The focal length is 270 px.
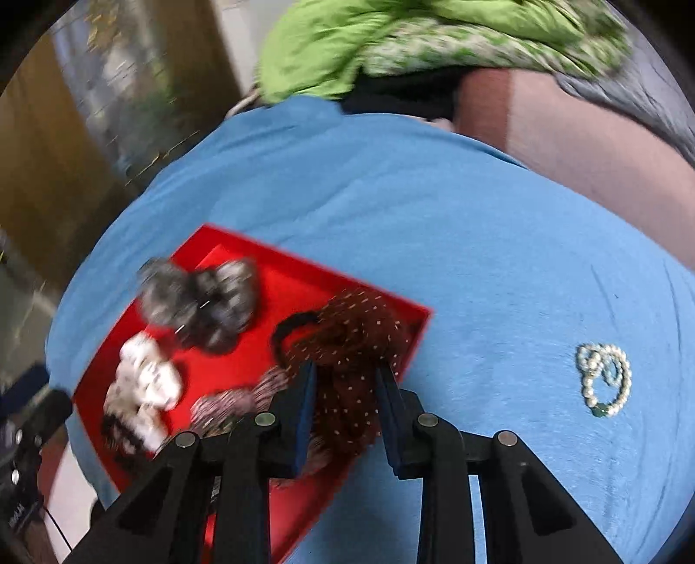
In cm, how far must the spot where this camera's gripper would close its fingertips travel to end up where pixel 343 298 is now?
4.2

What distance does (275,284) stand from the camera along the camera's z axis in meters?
0.221

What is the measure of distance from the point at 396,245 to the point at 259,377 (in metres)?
0.160

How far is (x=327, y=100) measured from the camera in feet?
1.410

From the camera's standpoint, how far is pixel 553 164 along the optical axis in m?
0.289

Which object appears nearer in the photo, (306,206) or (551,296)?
(551,296)

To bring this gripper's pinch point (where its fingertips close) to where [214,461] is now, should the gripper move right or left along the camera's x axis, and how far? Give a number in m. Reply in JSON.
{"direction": "left", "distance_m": 0.038}

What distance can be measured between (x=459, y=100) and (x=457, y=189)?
0.832 feet

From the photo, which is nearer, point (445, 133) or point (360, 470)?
point (360, 470)

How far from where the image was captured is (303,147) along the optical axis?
0.367m

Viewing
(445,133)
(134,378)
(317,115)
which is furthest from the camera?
(317,115)

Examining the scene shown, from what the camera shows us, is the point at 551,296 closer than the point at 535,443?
No

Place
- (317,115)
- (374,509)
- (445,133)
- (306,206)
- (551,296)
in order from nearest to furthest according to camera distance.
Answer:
(374,509) → (551,296) → (306,206) → (445,133) → (317,115)

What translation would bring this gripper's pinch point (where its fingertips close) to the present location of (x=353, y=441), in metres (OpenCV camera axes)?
(0.004, 0.034, -0.011)

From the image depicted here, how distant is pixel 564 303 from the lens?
0.177 metres

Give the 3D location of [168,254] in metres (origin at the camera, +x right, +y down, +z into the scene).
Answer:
(-0.213, -0.054, 0.273)

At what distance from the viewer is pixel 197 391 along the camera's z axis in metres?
0.173

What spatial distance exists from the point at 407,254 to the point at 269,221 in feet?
0.498

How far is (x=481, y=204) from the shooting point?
0.853 feet

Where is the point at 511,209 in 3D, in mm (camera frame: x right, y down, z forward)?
(196, -103, 252)

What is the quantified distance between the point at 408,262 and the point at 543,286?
13.0 centimetres

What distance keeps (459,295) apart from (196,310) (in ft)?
0.635

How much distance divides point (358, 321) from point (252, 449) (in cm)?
8.6

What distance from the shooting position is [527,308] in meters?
0.182

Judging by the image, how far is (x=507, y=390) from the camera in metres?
0.151

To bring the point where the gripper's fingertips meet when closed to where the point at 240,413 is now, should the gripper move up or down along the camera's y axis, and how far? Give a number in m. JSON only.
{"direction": "down", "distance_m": 0.031}

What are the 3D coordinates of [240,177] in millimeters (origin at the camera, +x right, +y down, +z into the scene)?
(-151, -178, 344)
